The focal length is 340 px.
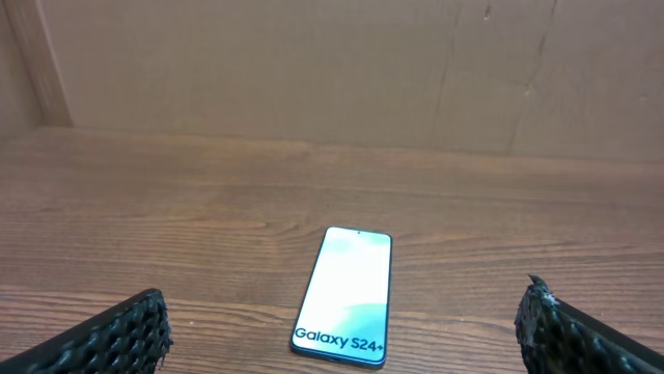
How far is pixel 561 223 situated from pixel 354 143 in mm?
340

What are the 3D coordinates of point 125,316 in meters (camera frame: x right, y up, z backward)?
(-0.046, -0.028, -0.073)

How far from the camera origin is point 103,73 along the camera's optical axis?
1.857 ft

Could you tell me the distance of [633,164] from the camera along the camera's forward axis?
0.599 m

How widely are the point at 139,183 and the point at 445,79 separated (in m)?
0.496

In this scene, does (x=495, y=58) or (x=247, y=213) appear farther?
(x=495, y=58)

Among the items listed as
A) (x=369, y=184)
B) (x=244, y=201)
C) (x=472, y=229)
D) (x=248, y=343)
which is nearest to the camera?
(x=248, y=343)

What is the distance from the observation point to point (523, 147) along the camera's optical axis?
608 mm

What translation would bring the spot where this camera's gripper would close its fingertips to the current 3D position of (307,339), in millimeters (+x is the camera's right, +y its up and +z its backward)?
(-19, -85, -169)

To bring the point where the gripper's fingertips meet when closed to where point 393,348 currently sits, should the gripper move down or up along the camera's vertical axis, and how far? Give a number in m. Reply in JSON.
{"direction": "down", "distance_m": 0.095}

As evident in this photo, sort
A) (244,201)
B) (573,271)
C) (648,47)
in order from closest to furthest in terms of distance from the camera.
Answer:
(573,271), (244,201), (648,47)

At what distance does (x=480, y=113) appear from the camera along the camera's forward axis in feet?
1.913

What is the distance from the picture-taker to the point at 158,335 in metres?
0.083

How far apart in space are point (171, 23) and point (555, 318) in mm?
618

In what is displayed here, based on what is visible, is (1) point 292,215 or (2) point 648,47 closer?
(1) point 292,215

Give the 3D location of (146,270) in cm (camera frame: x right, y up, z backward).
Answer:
(-18.1, -8.1, -32.7)

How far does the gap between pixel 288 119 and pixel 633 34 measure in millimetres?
561

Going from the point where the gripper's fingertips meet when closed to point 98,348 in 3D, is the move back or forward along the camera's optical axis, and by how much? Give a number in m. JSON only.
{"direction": "back", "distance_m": 0.032}

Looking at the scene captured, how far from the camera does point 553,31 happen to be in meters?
0.519

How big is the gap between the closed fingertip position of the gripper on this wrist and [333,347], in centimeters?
18.6

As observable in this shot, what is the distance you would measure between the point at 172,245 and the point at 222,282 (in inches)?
3.25

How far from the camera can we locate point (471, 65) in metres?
0.547

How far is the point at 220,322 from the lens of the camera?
281 mm

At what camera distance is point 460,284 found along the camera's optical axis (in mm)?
332

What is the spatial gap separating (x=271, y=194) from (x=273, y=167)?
0.256 feet

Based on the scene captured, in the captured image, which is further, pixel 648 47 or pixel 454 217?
pixel 648 47

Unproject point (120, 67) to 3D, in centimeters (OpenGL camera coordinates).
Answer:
(-35.6, 20.3, -56.1)
